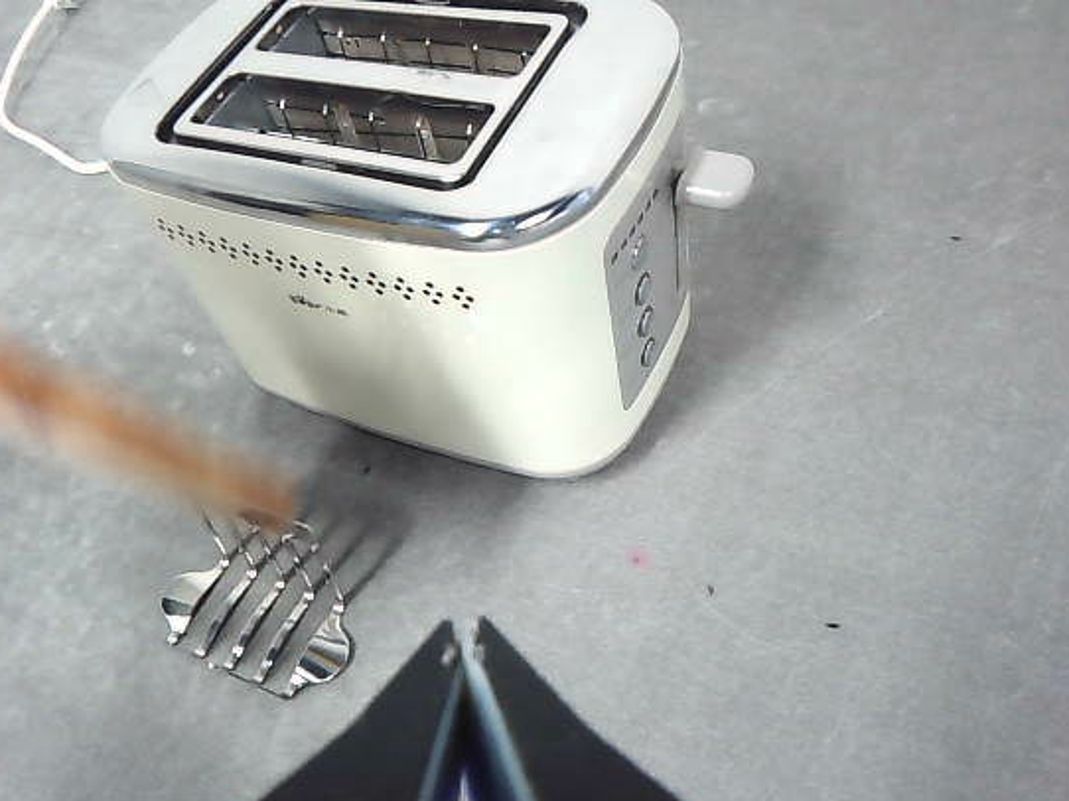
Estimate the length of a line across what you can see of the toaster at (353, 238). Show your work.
Real size ≈ 23.8 cm
Edges: (162, 238), (685, 238)
Size in pixels = 685 − 162 = 523 px
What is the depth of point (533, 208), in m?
0.311
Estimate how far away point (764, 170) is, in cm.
54.9
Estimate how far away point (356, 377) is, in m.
0.435
